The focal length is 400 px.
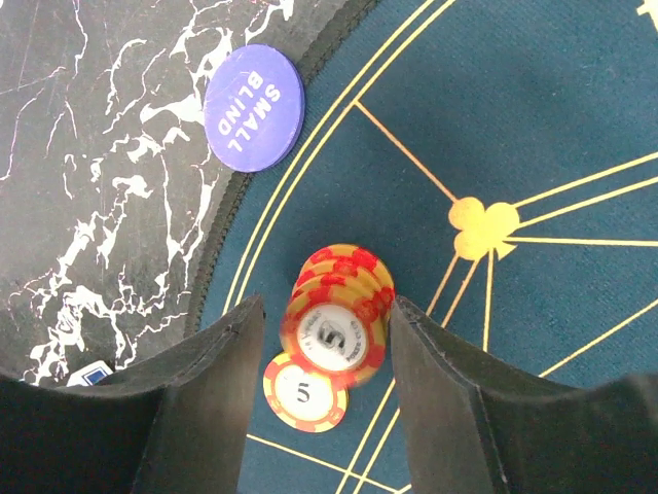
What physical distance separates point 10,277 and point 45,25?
0.148 metres

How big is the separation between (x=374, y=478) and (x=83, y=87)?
0.228 m

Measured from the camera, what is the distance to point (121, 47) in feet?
0.585

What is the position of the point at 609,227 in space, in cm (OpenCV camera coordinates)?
(8.9, -0.7, 12.7)

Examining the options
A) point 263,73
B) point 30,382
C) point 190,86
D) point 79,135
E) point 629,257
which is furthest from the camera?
point 30,382

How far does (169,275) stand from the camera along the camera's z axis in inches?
7.87

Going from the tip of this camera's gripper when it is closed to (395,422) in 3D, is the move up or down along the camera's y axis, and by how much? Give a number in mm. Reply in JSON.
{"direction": "down", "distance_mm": 53}

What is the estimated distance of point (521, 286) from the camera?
0.461 feet

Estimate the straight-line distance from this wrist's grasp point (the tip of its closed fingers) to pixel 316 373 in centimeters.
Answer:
2.8

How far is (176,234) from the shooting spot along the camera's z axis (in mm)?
192

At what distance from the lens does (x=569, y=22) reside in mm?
118

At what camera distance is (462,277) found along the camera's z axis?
0.482 feet

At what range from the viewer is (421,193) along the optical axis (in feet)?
0.475

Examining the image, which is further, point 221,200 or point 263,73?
point 221,200

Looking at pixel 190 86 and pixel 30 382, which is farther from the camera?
pixel 30 382

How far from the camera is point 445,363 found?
85 millimetres

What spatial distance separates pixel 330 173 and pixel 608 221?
0.095 meters

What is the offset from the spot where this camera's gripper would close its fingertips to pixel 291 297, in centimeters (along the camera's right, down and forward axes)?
(-1.3, -0.2, 0.8)

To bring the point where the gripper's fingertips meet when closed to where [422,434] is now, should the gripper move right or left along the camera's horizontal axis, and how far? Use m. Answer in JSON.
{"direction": "right", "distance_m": 0.025}

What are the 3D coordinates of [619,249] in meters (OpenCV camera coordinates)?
(0.093, 0.000, 0.128)

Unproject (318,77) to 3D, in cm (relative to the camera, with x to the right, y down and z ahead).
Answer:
(-0.4, -6.4, 14.8)

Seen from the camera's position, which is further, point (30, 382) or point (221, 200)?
point (30, 382)

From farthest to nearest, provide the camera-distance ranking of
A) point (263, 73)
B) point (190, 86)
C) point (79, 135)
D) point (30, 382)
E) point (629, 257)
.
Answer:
point (30, 382) → point (79, 135) → point (190, 86) → point (263, 73) → point (629, 257)

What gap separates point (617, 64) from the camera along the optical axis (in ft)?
0.384

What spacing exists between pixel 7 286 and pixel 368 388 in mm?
232

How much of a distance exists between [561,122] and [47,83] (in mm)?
229

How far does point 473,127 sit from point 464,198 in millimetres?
24
